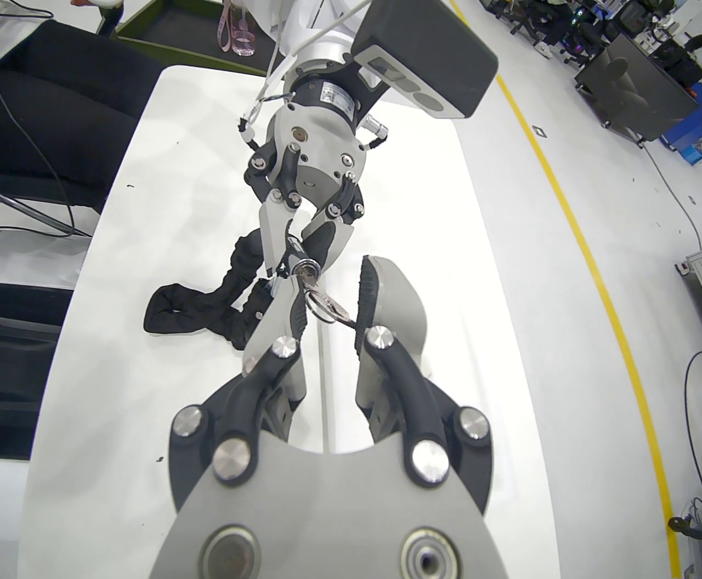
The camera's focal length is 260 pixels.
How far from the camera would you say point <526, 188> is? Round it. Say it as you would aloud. Sixty-two inches.
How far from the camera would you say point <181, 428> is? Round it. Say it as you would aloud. Three inches.
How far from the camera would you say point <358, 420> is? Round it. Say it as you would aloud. Eleven inches.
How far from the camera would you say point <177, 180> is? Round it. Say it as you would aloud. Fifteen inches.
